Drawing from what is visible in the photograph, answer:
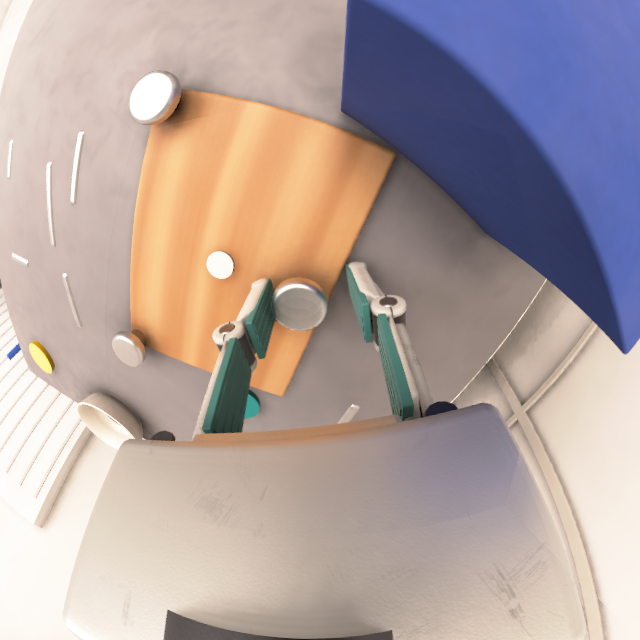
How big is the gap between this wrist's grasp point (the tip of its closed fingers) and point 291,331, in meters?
0.044

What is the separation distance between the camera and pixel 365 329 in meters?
0.138

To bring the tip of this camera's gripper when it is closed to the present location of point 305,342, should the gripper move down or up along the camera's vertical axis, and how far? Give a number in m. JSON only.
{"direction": "down", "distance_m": 0.031}

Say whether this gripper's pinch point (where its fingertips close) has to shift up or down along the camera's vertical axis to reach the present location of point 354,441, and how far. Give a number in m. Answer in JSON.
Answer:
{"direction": "down", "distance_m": 0.037}

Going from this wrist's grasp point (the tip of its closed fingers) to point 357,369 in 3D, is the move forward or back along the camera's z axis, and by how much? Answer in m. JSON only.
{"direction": "forward", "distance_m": 0.059}

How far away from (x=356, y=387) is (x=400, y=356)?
15.7 cm

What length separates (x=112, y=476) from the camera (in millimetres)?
45

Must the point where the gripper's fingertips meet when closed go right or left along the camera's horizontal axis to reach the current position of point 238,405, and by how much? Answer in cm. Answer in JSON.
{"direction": "left", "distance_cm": 2.8}

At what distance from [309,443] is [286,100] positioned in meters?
0.173

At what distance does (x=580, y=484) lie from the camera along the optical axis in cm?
11.6

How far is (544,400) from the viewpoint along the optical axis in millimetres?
189

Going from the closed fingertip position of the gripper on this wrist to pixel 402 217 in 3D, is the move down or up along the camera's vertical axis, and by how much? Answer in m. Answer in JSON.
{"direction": "up", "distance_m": 0.052}

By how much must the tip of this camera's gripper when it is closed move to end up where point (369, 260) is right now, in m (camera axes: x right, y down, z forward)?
(0.039, -0.026, 0.008)

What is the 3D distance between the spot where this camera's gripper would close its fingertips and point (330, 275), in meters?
0.023

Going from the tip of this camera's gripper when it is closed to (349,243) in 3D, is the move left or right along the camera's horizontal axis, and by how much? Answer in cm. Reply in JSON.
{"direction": "right", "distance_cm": 2.5}

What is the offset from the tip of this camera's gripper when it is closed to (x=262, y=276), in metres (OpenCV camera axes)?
(-0.034, -0.016, 0.011)

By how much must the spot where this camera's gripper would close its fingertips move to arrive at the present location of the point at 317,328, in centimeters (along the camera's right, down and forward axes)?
(0.4, 2.0, 3.8)

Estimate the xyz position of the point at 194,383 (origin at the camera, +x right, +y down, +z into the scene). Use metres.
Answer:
(-0.127, 0.064, 0.252)

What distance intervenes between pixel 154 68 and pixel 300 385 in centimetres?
28.6

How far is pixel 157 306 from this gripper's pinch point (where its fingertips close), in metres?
0.132
